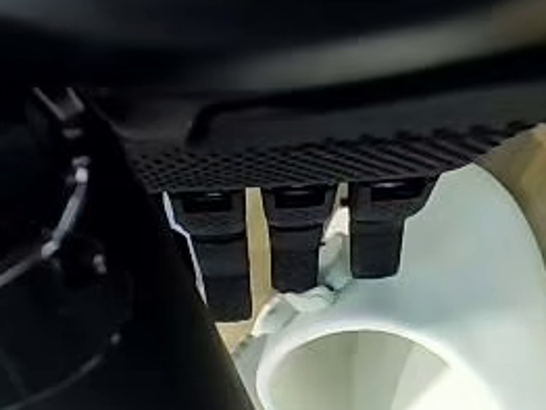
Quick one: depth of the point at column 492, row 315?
0.15 m
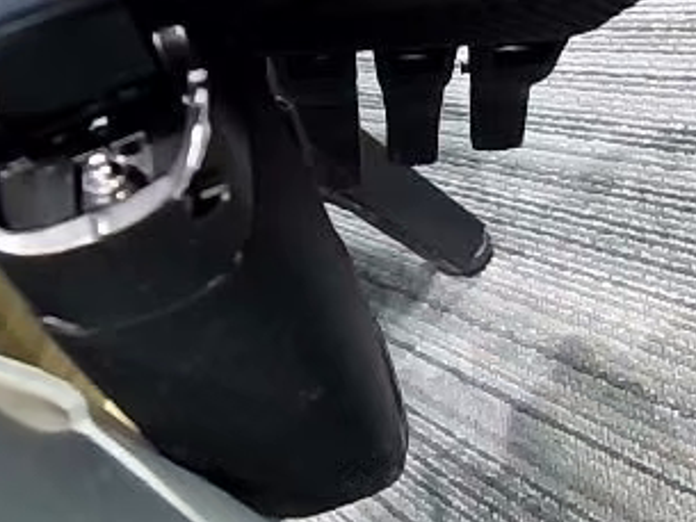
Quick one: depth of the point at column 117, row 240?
0.07 m
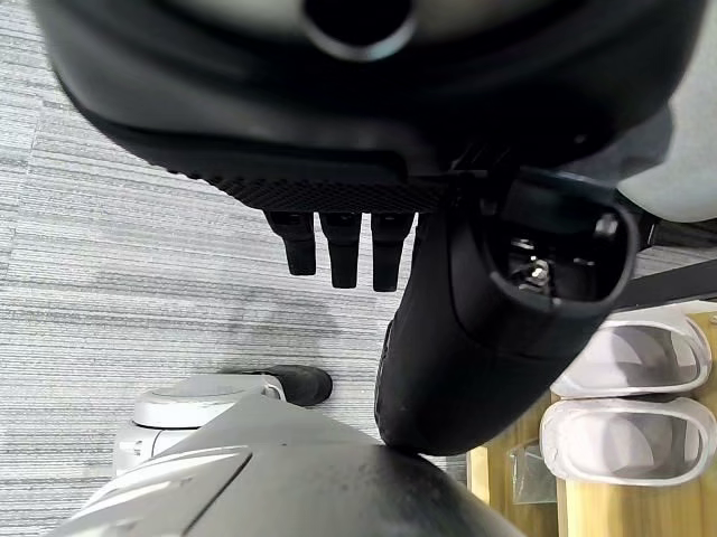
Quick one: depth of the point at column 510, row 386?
0.06 m
